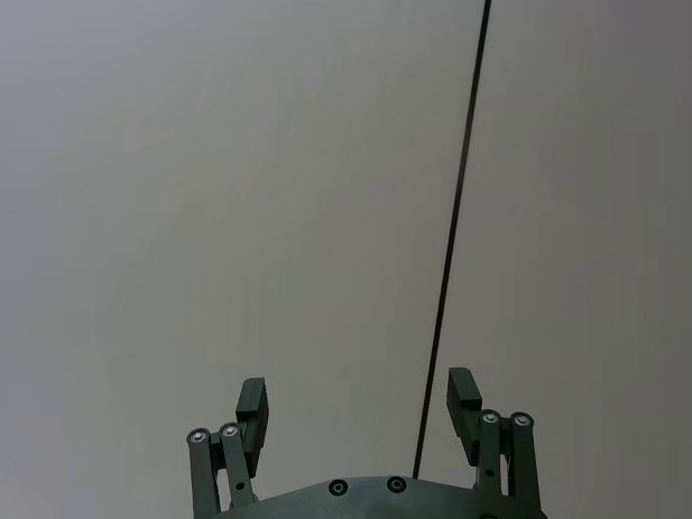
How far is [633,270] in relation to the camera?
0.27 m

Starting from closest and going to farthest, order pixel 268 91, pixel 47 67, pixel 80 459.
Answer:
pixel 268 91
pixel 47 67
pixel 80 459

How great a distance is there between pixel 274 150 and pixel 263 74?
5.1 cm

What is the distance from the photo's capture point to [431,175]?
284 millimetres

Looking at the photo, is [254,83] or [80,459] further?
[80,459]

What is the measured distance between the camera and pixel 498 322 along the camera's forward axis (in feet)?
0.95

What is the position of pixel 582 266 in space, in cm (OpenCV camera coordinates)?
(14.7, 0.4, 27.2)

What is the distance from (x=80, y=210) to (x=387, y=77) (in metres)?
0.26

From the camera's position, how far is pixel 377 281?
0.991 ft

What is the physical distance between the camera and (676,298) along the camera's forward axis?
10.37 inches

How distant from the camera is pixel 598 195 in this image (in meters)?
0.26

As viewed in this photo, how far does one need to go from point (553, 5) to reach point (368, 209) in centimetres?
16.2

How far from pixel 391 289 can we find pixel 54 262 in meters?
0.27

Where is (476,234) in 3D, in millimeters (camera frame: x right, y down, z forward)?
(84, -16, 283)

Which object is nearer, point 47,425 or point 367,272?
point 367,272

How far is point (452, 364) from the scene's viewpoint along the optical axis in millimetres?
300

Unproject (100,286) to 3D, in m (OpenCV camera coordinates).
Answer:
(-0.195, 0.021, 0.350)

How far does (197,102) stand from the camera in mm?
310

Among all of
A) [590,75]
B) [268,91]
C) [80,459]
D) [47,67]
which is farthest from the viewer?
[80,459]

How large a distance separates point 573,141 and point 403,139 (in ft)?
0.34

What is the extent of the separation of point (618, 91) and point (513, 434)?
21.9 cm

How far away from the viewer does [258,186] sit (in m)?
0.31
